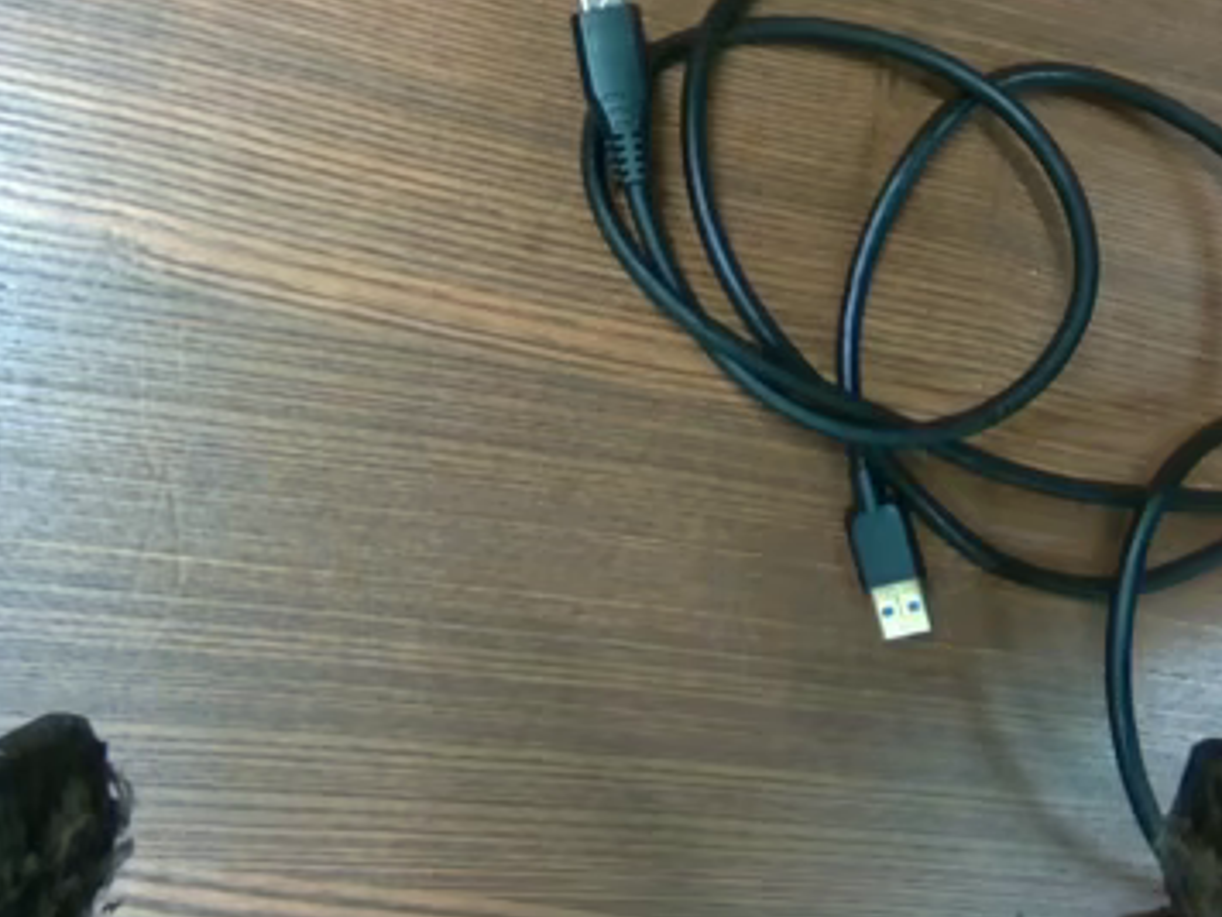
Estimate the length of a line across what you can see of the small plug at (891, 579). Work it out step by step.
Actual span ≈ 3.2 cm
Opposite edges: (873, 505), (905, 635)
Apparent span = √((905 - 873)² + (635 - 505)²) = 134 px
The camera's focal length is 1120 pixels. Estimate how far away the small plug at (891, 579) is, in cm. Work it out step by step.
Depth = focal length · actual span / apparent span = 1120 · 3.2 / 134 = 26.7 cm
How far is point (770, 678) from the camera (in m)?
0.260
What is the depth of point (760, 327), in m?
0.258
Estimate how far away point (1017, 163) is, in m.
0.280
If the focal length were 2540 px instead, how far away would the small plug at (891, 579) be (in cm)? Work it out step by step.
Depth = focal length · actual span / apparent span = 2540 · 3.2 / 134 = 60.7 cm
